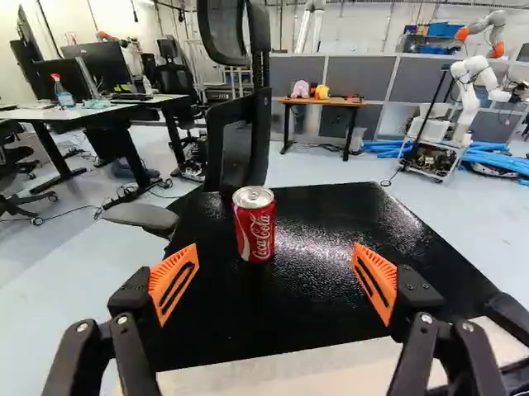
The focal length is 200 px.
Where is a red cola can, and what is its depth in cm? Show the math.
Position in the image: (254, 225)
Edge pixels: (235, 224), (274, 224)
Size in the image = 274 - 235 = 39 px
Actual size: about 5.6 cm
Depth = focal length * actual size / size in the image = 200 * 5.6 / 39 = 28.7 cm
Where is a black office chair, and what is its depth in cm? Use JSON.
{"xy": [237, 140], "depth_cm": 59.4}
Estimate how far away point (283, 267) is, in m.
0.32
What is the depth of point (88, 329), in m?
0.10
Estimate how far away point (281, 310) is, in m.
0.26
